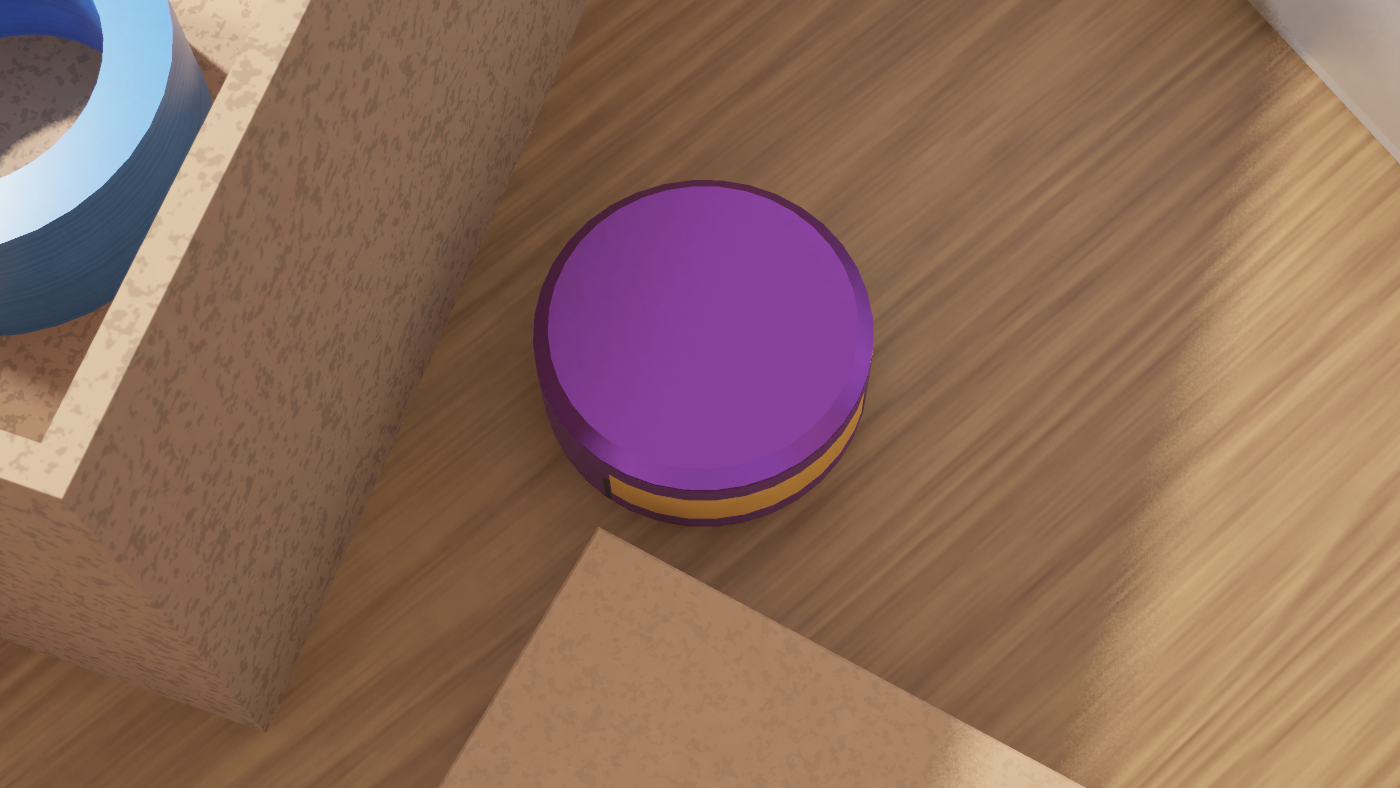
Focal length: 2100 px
camera-to-can at (703, 352) distance: 517mm
the can at (703, 352) to pixel (228, 490) straight line: 130mm
lens-to-pixel (734, 385) distance: 514mm
pixel (46, 35) distance from lens: 593mm
pixel (83, 197) depth estimate: 518mm
line length pixel (594, 219) to pixel (11, 206): 144mm
pixel (11, 206) camera range: 518mm
